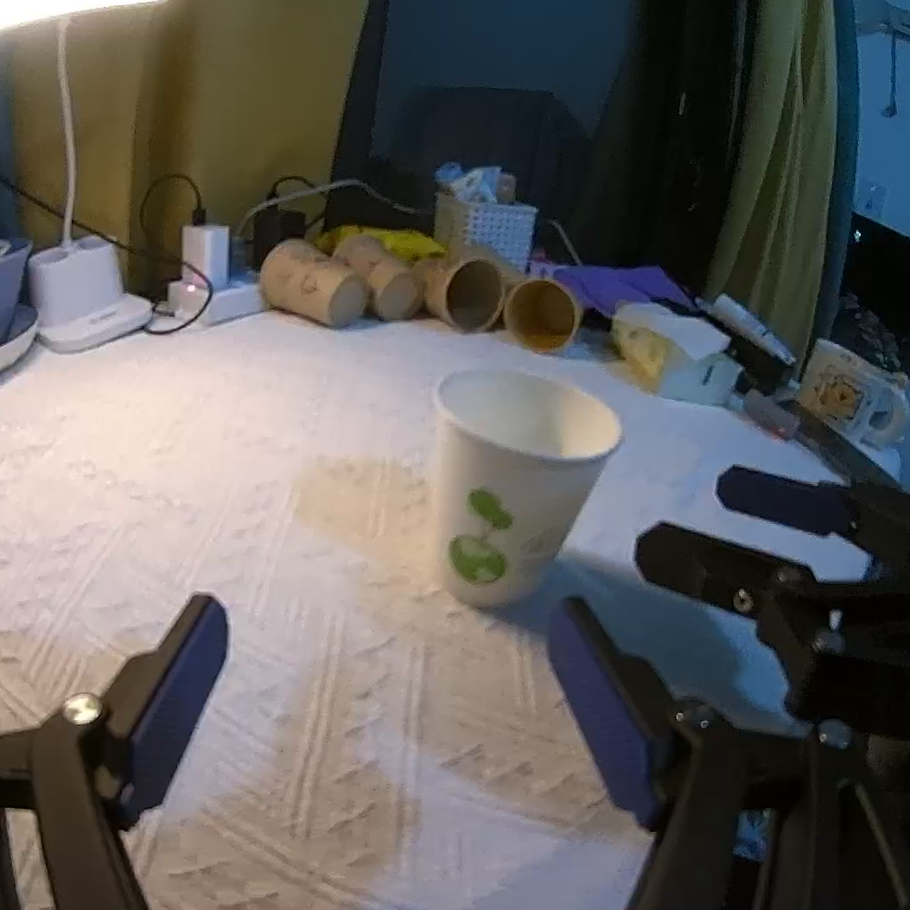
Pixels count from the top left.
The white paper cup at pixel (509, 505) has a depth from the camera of 17.6 cm.
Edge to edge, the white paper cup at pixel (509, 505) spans 5.8 cm.
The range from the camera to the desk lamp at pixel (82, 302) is 39.5 cm.
